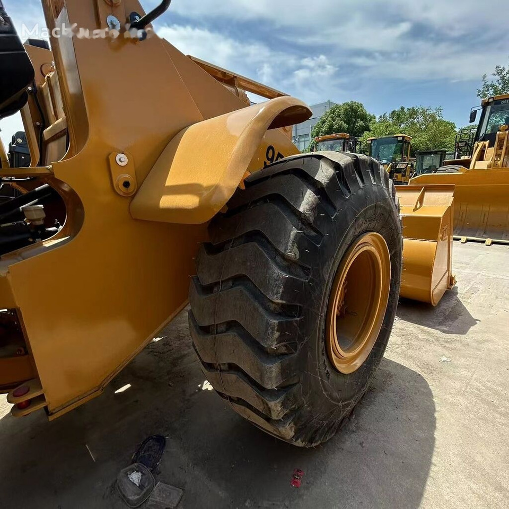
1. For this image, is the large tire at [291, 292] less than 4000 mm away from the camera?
yes
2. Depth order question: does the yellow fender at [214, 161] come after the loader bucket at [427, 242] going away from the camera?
no
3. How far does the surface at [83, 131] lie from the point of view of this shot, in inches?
75 in
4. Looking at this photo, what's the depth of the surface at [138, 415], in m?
2.86 m
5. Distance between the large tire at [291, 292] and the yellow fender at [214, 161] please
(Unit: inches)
29 in
